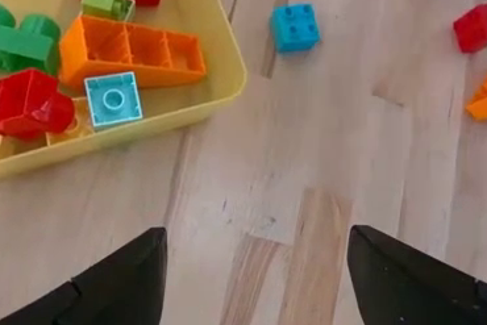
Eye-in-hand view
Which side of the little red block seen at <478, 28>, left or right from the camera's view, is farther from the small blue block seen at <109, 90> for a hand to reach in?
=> Right.
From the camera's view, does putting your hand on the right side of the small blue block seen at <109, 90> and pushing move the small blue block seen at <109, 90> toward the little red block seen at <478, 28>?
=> No.
